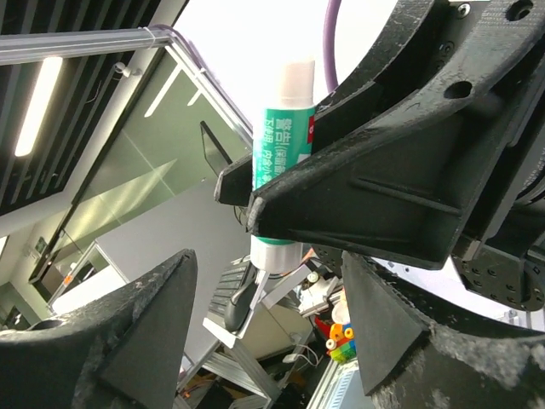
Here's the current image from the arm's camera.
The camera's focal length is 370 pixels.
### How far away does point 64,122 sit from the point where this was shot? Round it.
approx. 304 centimetres

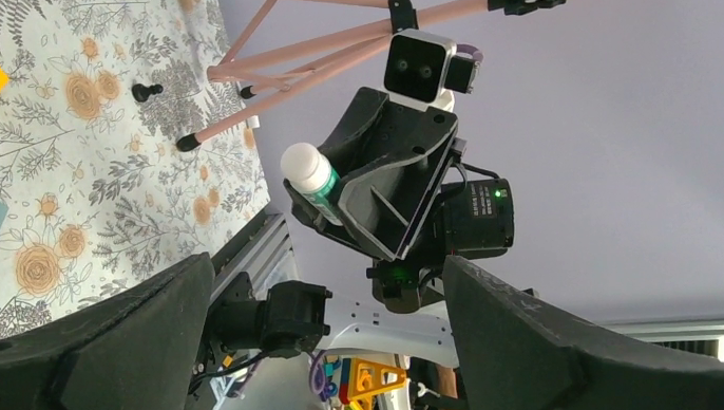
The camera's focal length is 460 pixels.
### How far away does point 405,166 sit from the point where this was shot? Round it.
approx. 27 centimetres

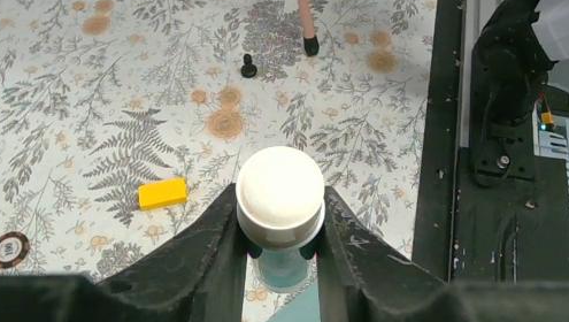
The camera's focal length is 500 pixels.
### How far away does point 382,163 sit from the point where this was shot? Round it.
approx. 56 centimetres

